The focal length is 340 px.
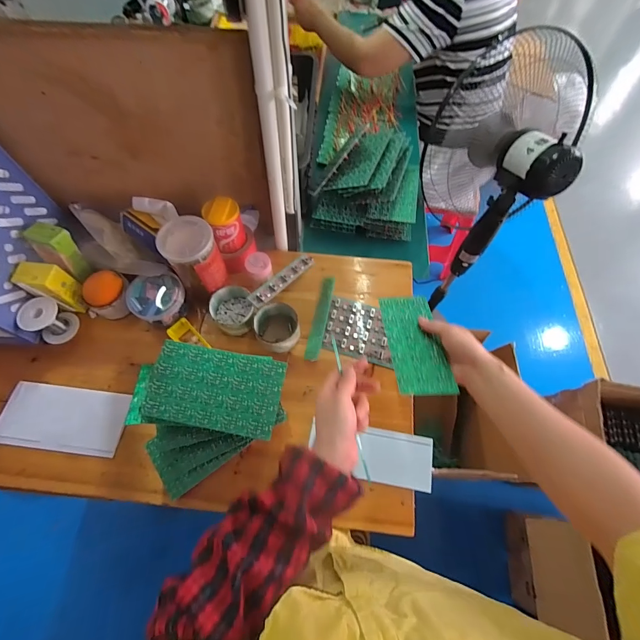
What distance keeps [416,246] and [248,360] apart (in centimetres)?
49.5

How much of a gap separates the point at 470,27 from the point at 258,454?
1058 mm

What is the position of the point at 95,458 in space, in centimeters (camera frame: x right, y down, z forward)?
(-36.5, 22.5, 54.8)

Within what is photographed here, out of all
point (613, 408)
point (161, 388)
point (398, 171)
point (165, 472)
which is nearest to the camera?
point (161, 388)

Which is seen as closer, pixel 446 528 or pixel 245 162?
pixel 245 162

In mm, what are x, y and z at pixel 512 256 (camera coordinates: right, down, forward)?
(1025, -337, 1800)

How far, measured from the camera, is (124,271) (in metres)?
0.637

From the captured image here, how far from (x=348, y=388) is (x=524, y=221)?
1812mm

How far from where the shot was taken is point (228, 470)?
1.769ft

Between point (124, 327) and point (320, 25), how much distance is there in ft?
3.097

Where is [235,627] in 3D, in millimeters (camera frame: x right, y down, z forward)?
(-67, 246, 269)

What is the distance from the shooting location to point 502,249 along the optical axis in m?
1.831

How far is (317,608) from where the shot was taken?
10.35 inches

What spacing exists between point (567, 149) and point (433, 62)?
1.497ft

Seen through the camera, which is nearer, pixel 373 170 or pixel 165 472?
pixel 165 472

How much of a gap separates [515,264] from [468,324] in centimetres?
40.5

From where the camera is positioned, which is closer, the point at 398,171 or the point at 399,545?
the point at 398,171

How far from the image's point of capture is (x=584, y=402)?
3.045 feet

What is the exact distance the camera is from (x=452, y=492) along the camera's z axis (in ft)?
4.435

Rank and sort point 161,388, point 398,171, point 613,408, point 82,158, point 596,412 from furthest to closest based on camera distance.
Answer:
point 613,408 → point 596,412 → point 398,171 → point 82,158 → point 161,388

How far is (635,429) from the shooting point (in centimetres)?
103.9

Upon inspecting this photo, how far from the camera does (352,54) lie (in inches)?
35.92

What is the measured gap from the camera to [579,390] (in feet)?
3.144
